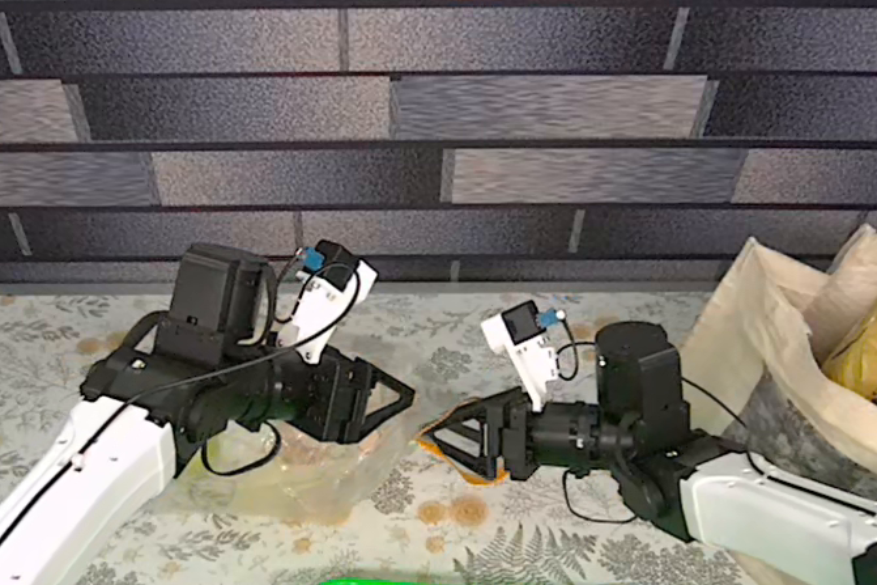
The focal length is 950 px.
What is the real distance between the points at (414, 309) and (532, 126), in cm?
27.1
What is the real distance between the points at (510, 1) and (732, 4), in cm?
23.1
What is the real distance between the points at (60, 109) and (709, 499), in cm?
80.6
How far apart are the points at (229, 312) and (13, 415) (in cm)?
55.6
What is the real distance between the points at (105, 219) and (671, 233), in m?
0.72
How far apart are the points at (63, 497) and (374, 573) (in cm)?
50.2
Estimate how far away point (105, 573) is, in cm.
97.8
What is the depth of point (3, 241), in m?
1.22
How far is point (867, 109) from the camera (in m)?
1.08
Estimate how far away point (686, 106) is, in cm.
107.8
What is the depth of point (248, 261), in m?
0.66
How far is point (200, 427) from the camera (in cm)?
61.6
